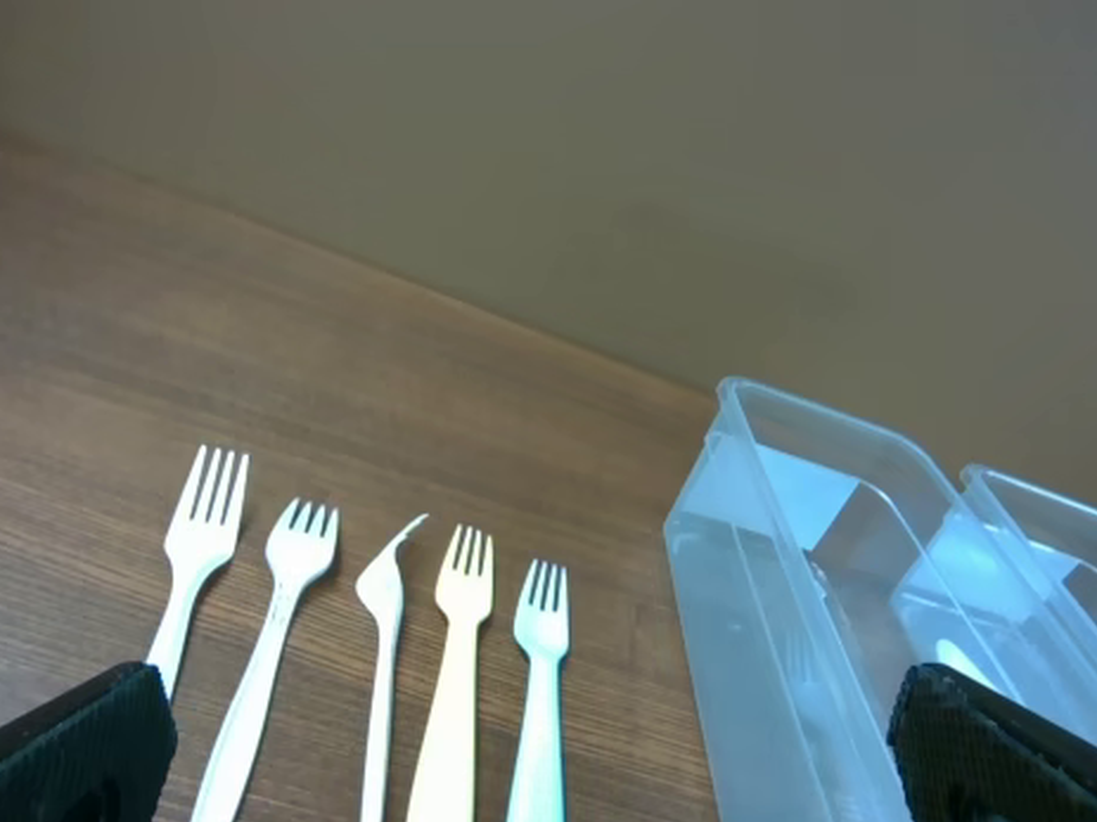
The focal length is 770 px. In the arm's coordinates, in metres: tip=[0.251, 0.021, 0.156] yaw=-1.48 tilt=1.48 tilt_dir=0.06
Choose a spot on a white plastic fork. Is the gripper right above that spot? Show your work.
White plastic fork: at (202, 529)
Spot straight below the gripper: below the image
Gap right in the image ≈ -0.088 m
Gap up in the image ≈ 0.189 m
Image right, in the arm's axes = (cos(yaw), sin(yaw)) = (cos(-1.48), sin(-1.48)) = (0.091, -0.996)
Image up, in the arm's axes = (-sin(yaw), cos(yaw)) = (0.996, 0.091)
Move = gap right × image right + gap up × image up = -0.088 × (0.091, -0.996) + 0.189 × (0.996, 0.091) = (0.180, 0.105) m
Goal = tip + move = (0.251, 0.021) + (0.180, 0.105) = (0.431, 0.126) m
Distance to move = √(0.180² + 0.105²) = 0.208 m
Lined up (within 0.02 m)? 0.208 ≥ 0.02, so no
